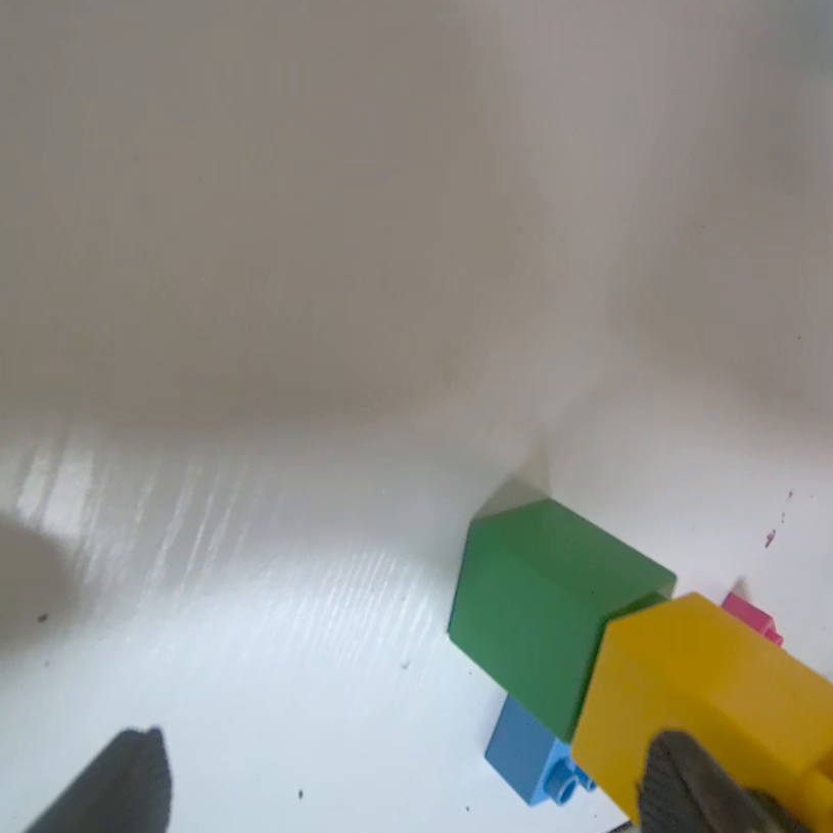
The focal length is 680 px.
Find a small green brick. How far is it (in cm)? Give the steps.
Location: (555, 579)
Opposite edges: (491, 676), (594, 525)
Span in the image = √((594 − 491)² + (676 − 525)²) = 183 px
Real span ≈ 4.1 cm
Distance = focal length × real span ÷ span in the image = 680 × 4.1 ÷ 183 = 15.2 cm
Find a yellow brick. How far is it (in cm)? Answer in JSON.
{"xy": [691, 673], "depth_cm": 13.1}
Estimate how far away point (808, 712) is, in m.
0.127
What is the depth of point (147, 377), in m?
0.100
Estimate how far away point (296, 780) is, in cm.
15.2
